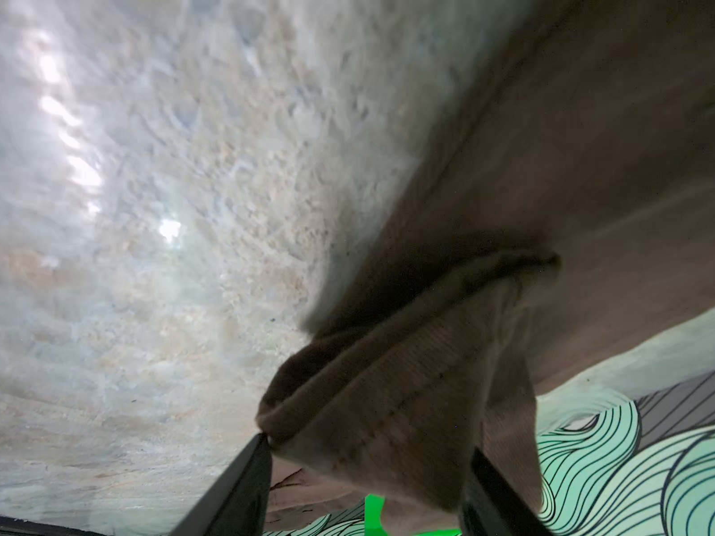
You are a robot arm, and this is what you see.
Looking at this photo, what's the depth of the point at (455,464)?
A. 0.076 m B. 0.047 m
A. 0.076 m
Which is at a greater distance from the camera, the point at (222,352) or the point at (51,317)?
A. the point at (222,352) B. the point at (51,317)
A. the point at (222,352)
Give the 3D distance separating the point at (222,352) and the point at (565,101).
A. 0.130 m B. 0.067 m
A. 0.130 m
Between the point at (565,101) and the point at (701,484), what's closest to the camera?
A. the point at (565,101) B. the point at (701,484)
A. the point at (565,101)
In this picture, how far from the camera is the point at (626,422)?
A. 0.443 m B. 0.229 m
A. 0.443 m
